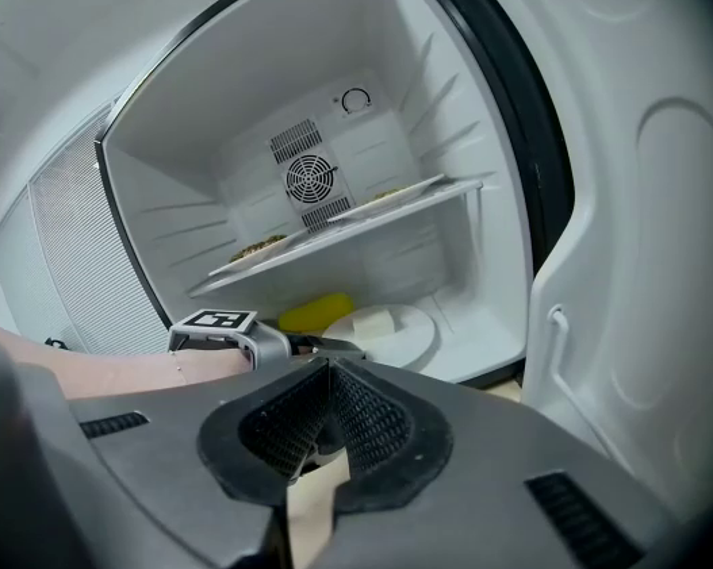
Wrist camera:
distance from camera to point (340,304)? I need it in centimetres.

~34.1 cm.

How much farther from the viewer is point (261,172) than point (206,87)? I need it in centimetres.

~16.8 cm.

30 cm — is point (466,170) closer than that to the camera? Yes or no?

Yes.

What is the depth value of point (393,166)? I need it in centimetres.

~29.1 cm.

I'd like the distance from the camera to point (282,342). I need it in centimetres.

~15.7 cm.

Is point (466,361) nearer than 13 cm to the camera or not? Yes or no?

No.

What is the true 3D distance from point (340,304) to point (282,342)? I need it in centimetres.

~18.7 cm.

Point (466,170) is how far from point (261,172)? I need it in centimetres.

~31.4 cm.

